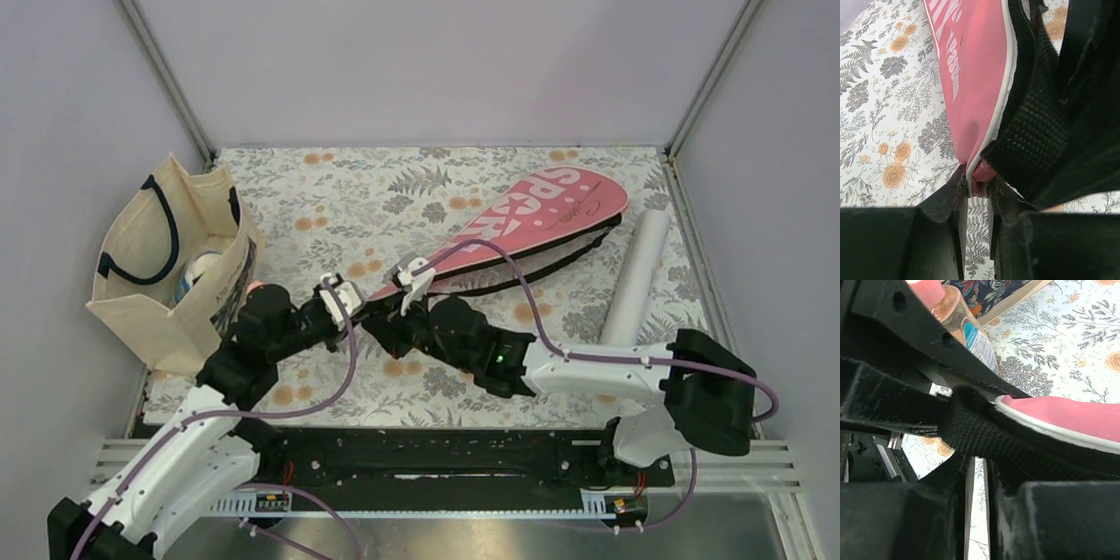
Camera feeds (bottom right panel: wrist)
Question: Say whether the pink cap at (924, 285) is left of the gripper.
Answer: yep

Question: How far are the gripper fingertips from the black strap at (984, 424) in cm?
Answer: 5.7

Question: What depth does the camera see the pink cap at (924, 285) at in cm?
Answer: 24.6

